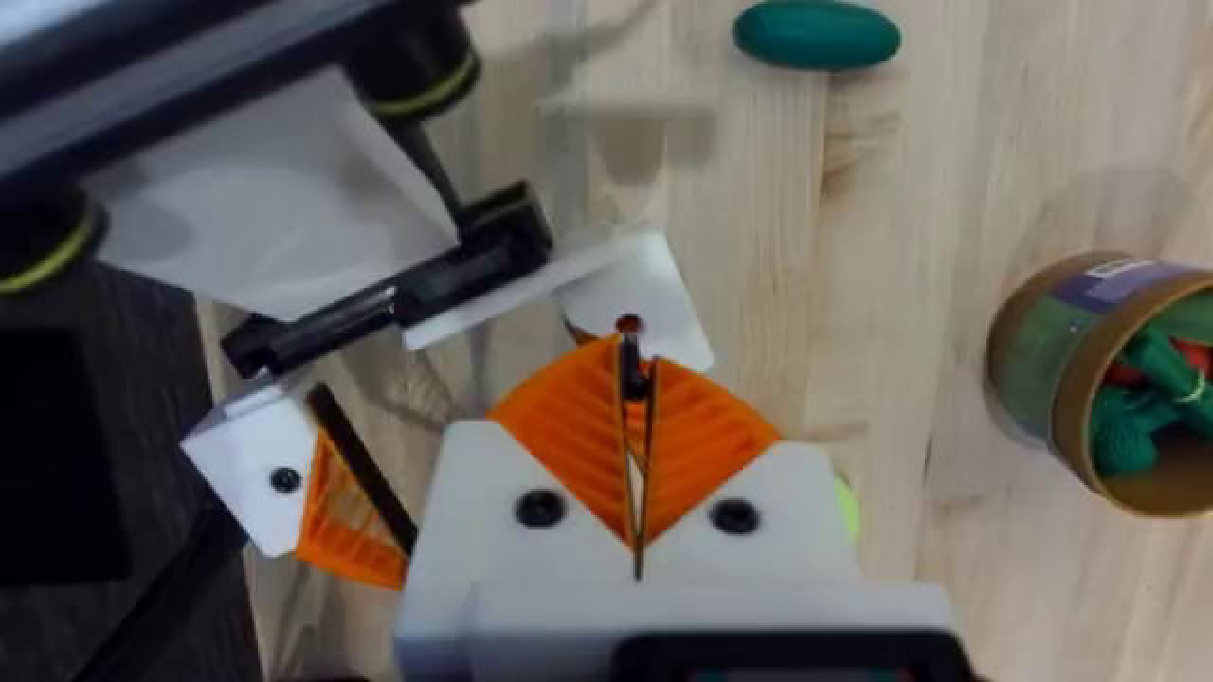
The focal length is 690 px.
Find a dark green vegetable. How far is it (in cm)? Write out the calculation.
Pixel: (802, 35)
Endpoints: (734, 35), (899, 35)
Size in the image = 899 - 734 = 165 px
Physical size ≈ 8.7 cm
Distance = focal length * physical size / size in the image = 690 * 8.7 / 165 = 36.4 cm
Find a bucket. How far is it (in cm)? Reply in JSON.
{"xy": [1075, 311], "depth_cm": 38.6}
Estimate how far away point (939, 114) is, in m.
0.406
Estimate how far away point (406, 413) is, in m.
0.421
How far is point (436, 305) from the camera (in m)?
0.209
